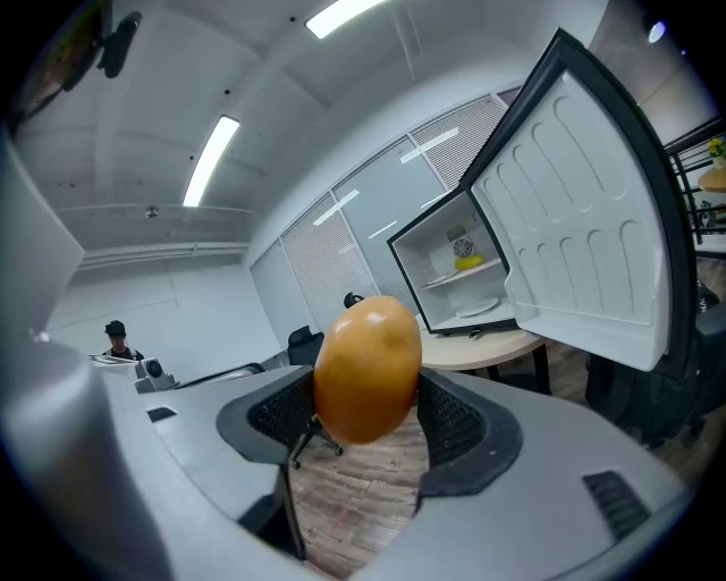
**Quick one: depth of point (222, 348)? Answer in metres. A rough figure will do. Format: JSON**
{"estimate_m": 2.17}

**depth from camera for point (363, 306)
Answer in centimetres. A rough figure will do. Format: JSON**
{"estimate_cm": 9}

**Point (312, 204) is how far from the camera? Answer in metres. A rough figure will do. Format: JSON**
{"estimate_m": 2.09}

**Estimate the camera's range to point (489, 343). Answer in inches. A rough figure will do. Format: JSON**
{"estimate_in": 18}

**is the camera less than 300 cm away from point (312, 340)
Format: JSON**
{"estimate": true}

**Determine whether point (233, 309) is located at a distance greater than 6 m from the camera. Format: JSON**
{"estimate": false}

